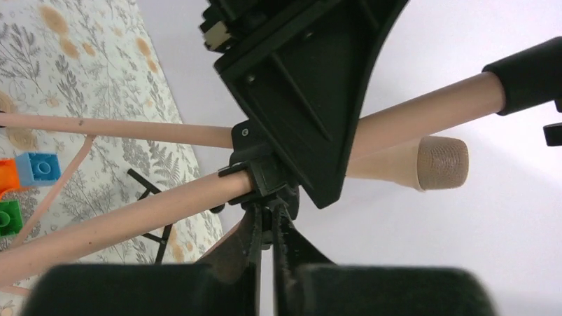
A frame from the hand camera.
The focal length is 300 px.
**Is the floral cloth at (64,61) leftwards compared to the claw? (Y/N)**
Y.

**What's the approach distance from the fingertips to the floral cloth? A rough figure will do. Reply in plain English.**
That'd be 31 cm.

